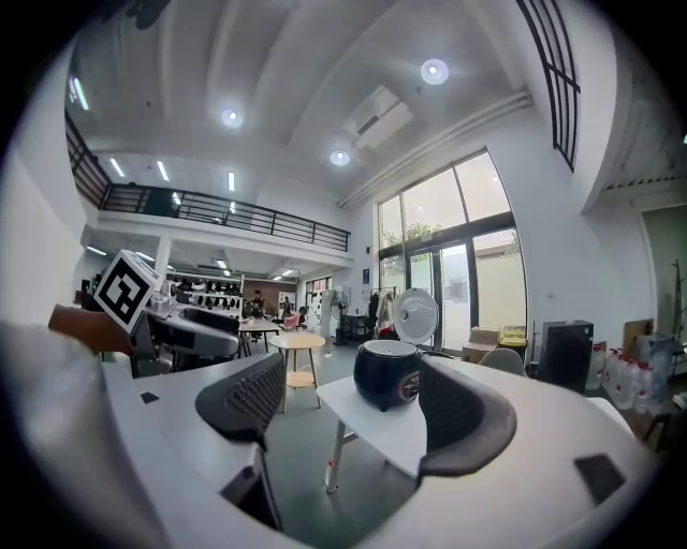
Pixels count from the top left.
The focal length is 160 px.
Is the spot at pixel x=461, y=209 at less than 180 cm from the camera? (yes/no) Answer: no
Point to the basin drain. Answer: not in the image
Can the camera see the cooker right now? (yes/no) Answer: yes
